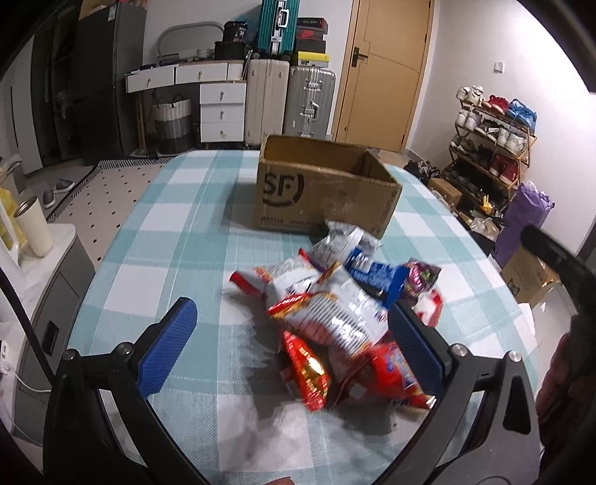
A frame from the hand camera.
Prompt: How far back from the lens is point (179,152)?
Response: approx. 192.5 cm

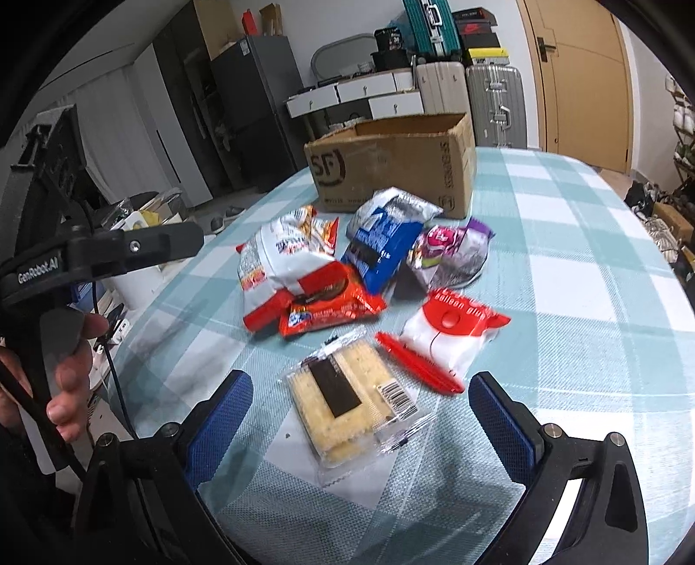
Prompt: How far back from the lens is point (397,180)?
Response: approx. 30.7 cm

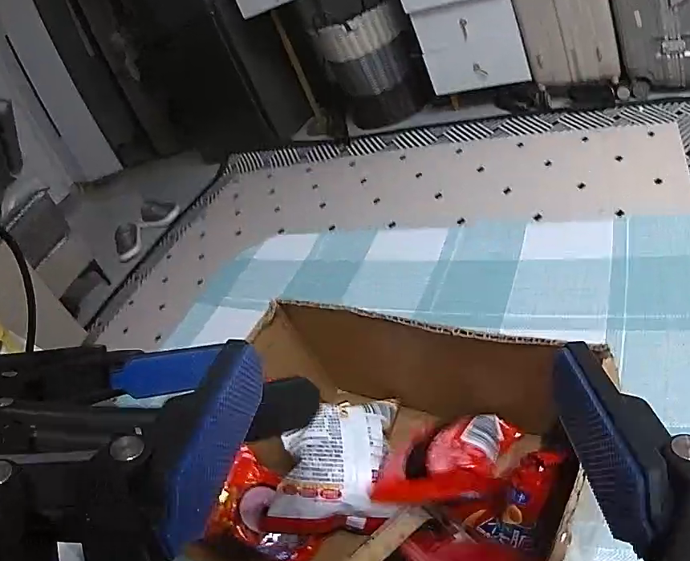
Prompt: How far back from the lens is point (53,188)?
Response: approx. 325.6 cm

